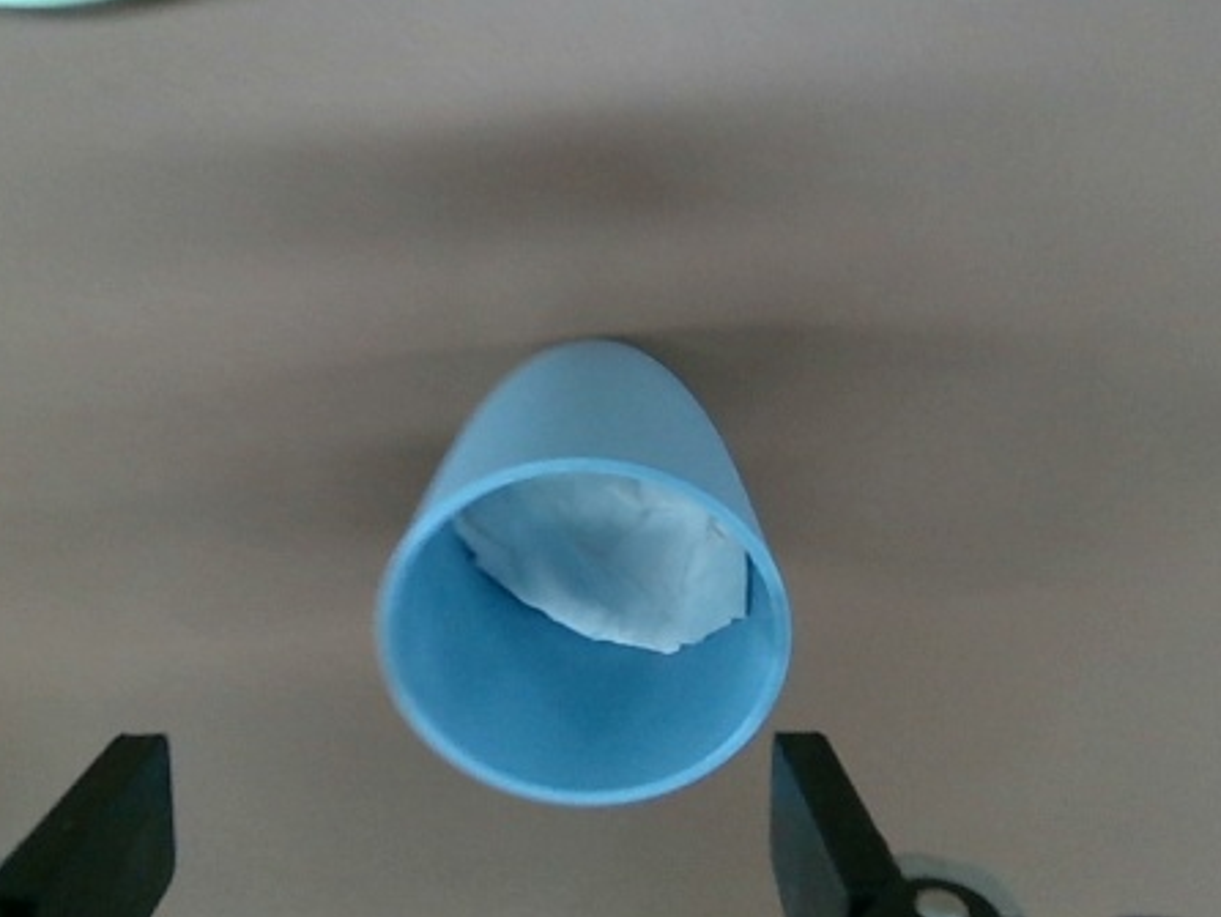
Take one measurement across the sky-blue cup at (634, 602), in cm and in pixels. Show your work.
Actual size ≈ 7.7 cm
Opposite edges: (426, 498), (781, 676)
Size in pixels = √((781 - 426)² + (676 - 498)²) = 397 px
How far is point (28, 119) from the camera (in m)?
0.28
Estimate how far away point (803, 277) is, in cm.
28.7
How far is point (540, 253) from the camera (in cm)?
28.8
